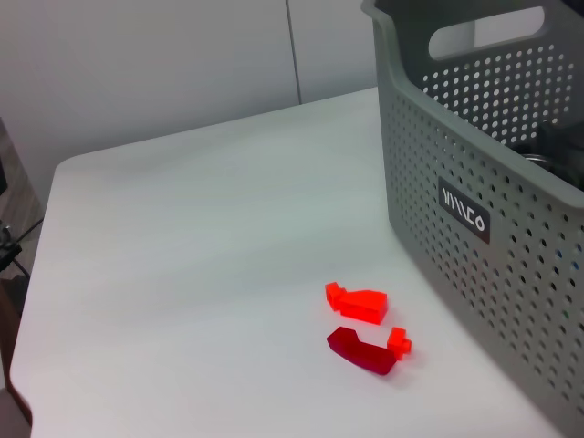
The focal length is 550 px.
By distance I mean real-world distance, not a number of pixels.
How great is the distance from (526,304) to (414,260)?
141 mm

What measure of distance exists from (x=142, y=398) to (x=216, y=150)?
0.375 meters

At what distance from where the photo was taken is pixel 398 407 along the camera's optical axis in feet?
1.143

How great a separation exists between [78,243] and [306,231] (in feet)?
0.760

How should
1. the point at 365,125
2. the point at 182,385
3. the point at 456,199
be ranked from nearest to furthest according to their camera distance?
1. the point at 456,199
2. the point at 182,385
3. the point at 365,125

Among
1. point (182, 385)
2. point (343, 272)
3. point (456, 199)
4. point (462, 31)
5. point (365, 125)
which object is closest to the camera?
point (456, 199)

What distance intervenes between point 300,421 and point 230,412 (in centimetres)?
4.7

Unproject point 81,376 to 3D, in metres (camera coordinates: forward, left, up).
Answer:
(0.408, 0.158, -0.114)

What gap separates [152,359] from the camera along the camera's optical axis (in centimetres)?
41.2

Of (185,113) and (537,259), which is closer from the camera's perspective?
(537,259)

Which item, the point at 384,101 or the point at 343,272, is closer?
the point at 384,101

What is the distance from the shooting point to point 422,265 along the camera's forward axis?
16.48 inches

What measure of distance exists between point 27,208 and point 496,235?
2.107 metres

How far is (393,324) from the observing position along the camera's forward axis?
407mm

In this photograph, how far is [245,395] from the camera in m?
0.373

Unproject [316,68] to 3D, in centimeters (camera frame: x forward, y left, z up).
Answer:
(78.2, -2.6, 21.5)

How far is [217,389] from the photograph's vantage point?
0.381m

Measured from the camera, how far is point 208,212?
57.3 centimetres

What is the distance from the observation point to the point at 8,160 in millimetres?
2475

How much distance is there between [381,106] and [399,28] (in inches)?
3.35

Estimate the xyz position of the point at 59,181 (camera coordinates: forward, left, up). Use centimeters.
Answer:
(68.2, 29.1, 4.9)

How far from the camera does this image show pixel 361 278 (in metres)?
0.454
